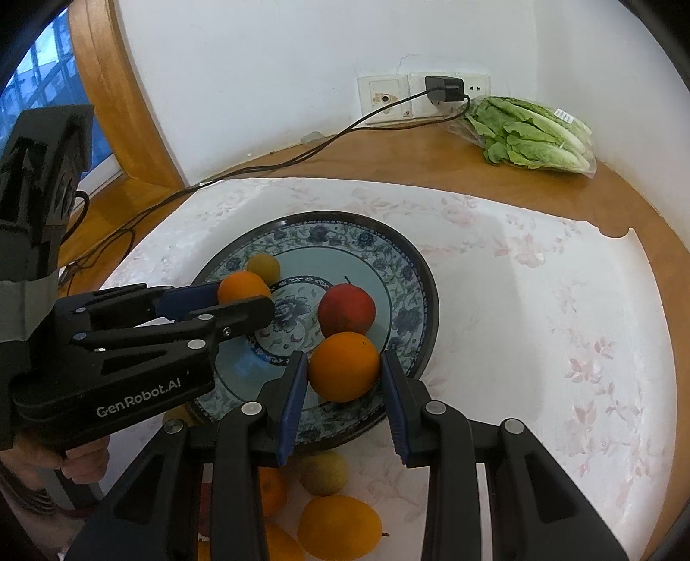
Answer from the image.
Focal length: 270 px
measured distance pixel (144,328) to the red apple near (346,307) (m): 0.096
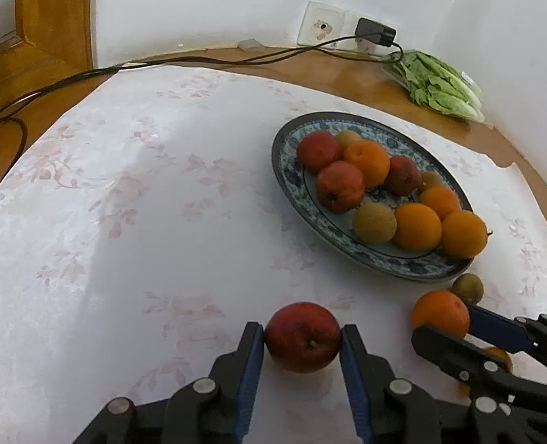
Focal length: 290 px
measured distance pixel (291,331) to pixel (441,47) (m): 0.815
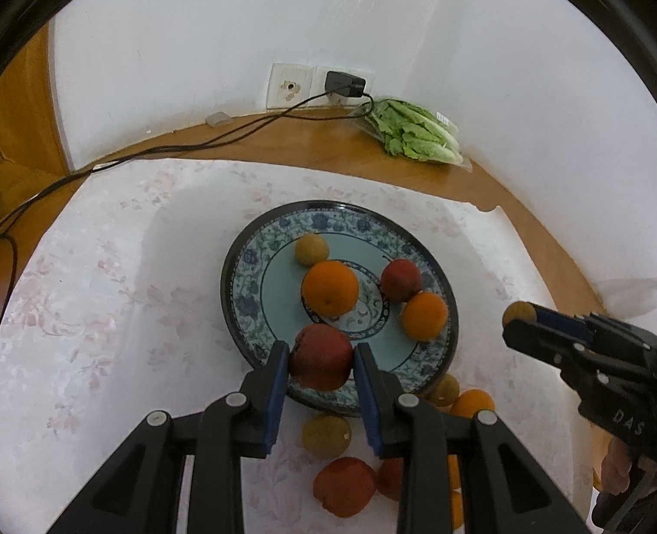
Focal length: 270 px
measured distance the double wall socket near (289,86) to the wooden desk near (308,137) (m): 0.129
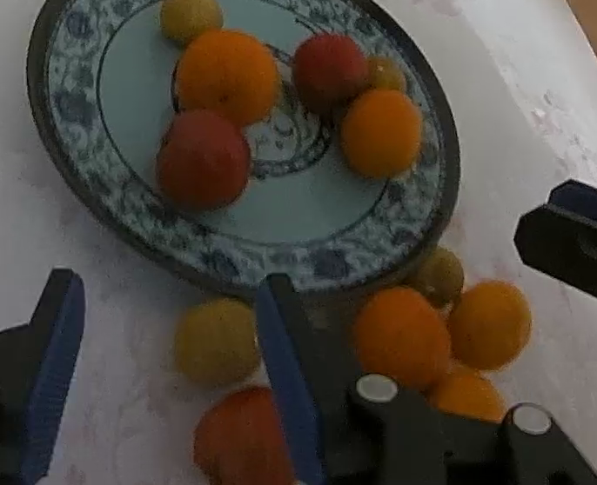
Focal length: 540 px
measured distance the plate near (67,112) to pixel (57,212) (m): 0.034
